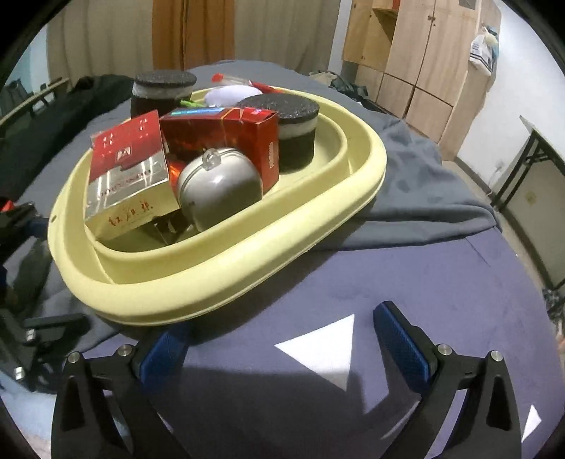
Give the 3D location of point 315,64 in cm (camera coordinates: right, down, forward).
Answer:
(32.8, -170.7, 155.0)

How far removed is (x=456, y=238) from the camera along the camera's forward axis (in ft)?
0.547

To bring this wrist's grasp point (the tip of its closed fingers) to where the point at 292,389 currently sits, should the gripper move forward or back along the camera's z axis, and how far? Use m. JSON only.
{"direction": "back", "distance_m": 0.032}

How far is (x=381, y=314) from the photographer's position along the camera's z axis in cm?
11.2

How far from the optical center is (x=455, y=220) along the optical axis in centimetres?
17.0

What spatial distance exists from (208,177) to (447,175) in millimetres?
260

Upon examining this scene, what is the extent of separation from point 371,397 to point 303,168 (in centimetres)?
17.9

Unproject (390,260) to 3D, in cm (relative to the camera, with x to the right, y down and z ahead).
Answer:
(8.3, 1.3, 15.0)

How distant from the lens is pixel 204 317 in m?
0.118

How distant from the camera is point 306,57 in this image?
1.466 metres

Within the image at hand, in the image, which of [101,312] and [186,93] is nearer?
[101,312]

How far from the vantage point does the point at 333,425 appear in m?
0.084

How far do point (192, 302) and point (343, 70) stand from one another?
8.468 ft

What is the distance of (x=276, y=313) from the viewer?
12.4 cm

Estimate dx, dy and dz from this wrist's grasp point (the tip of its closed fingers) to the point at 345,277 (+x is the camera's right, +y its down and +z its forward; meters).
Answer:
(0.042, -0.014, 0.011)

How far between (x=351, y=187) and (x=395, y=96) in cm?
201.6

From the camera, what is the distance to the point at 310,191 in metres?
0.131

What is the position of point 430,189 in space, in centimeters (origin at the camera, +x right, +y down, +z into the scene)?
(15.9, -5.6, 18.6)

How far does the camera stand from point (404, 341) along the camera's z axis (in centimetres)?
8.4

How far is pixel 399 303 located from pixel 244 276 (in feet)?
0.353

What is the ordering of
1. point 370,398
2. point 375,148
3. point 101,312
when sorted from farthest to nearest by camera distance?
point 375,148 > point 370,398 > point 101,312

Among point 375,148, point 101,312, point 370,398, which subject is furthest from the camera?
point 375,148

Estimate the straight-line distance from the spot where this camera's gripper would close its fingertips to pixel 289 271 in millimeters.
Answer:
22

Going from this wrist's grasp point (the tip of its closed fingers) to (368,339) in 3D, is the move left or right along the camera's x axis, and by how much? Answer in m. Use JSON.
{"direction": "right", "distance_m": 0.052}

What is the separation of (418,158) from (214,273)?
0.847 ft

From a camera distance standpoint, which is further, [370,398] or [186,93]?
[186,93]

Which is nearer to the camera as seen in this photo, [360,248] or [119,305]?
[119,305]
